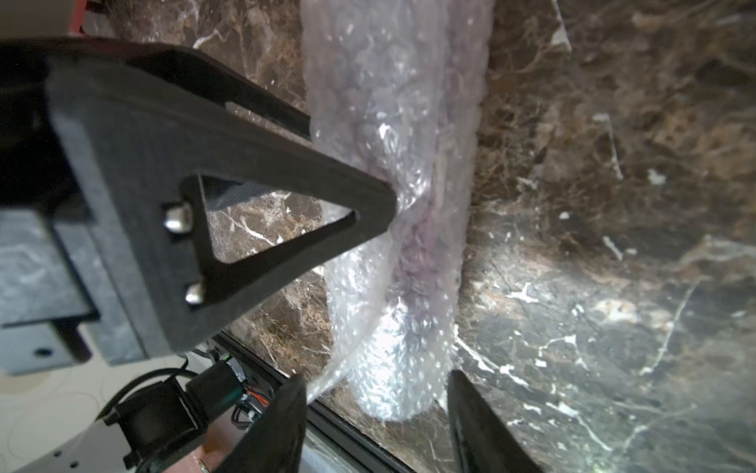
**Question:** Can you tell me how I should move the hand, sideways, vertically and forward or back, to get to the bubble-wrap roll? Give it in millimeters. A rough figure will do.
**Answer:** right by 6, then up by 98, then forward by 40

